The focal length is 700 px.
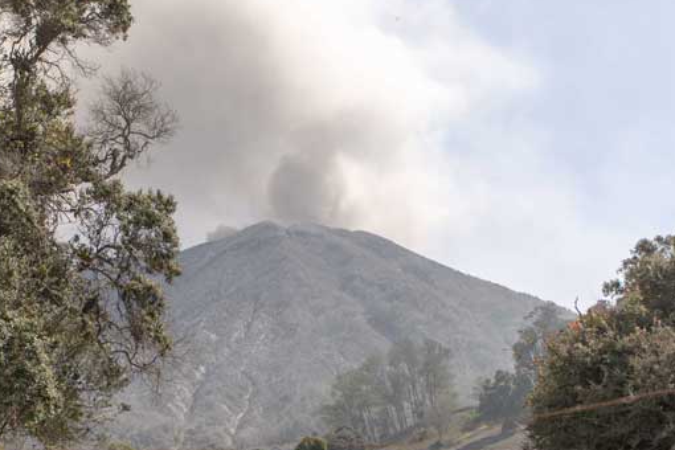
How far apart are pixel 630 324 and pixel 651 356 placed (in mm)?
5082

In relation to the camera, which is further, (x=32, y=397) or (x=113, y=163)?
(x=113, y=163)

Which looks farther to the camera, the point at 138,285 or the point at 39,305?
the point at 138,285

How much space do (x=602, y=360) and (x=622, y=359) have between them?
771 mm

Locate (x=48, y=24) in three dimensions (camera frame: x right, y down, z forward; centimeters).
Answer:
(-967, -666, 2315)

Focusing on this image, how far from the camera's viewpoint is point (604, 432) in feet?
92.2

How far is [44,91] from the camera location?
81.9 ft

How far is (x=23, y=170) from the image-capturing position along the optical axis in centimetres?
2142

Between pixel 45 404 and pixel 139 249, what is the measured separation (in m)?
7.15

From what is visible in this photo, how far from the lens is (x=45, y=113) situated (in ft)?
82.3

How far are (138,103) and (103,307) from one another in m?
8.06

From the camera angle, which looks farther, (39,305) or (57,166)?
(57,166)

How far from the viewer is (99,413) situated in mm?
24798

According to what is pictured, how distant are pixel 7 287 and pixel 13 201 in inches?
103

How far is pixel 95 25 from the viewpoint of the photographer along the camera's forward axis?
25941 millimetres

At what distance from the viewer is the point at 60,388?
2115 cm

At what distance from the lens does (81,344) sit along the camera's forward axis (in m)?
22.5

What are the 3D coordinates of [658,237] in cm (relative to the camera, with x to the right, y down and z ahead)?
(2131, 101, 4938)

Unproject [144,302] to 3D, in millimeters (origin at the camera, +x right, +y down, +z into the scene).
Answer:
(-7009, 2813, 24710)

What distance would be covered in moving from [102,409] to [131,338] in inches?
113

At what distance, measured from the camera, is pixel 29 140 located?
75.6 feet
